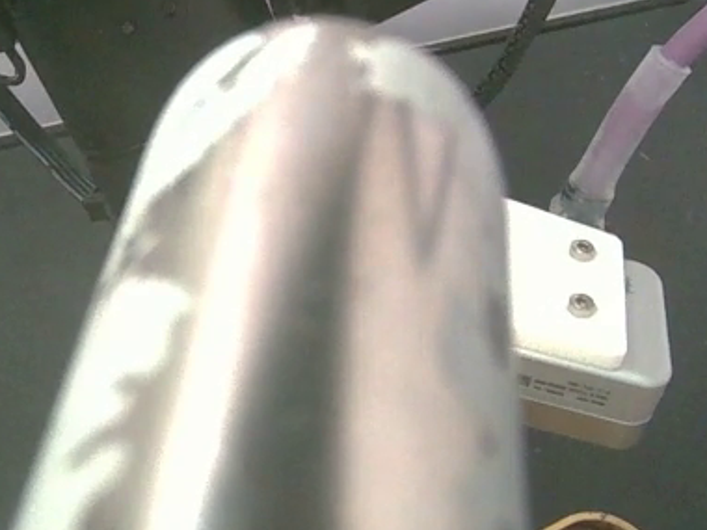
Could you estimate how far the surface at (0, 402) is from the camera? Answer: 13.6in
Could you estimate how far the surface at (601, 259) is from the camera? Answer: 7.7in
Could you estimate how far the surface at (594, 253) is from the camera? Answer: 7.8in
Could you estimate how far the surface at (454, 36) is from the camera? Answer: 25.4in
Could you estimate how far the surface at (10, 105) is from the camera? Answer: 7.9in
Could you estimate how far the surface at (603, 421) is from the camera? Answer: 7.5in
